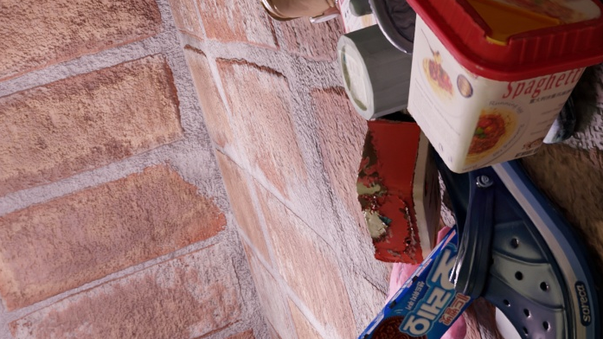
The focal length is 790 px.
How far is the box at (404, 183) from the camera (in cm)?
80.0
